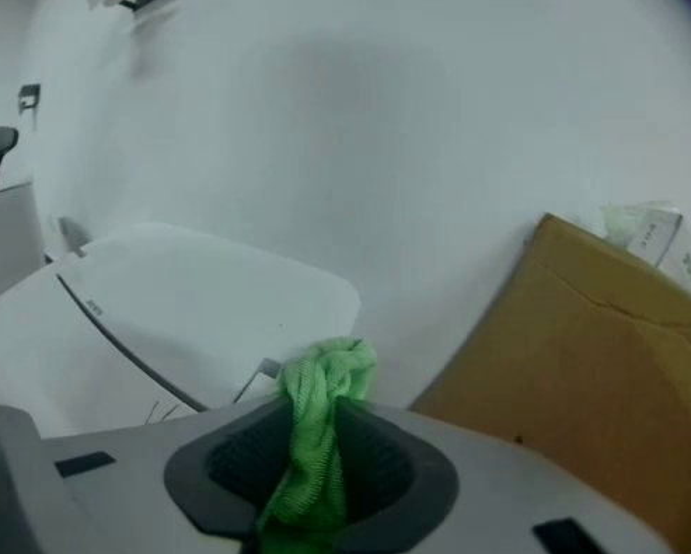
Can you tell how far the surface at (150, 160) is from the camera in inches? Digits only.
Answer: 12.9
Which is the more distant of the toilet lid located at (184, 317) and the cloth located at (313, 471)?
Answer: toilet lid
Find the depth of the surface at (433, 262). In inches, please. Digits only.
Answer: 13.3
If you measured from the camera, would the surface at (452, 313) or the surface at (119, 335) be closer?
Answer: surface at (119, 335)
